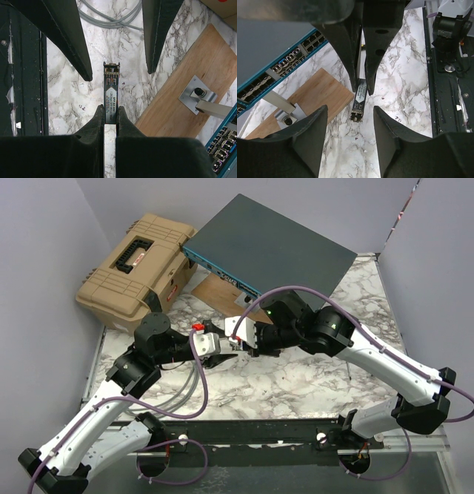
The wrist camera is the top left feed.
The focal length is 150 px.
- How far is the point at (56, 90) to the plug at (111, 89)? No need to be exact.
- 31 cm
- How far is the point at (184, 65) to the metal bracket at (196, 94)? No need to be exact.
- 10 cm
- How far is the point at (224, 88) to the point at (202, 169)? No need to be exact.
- 62 cm
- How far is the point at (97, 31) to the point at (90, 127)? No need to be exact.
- 36 cm
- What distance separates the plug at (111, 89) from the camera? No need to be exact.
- Roughly 13 cm.
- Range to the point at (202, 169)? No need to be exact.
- About 3 cm.
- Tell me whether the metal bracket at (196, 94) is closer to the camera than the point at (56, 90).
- No.
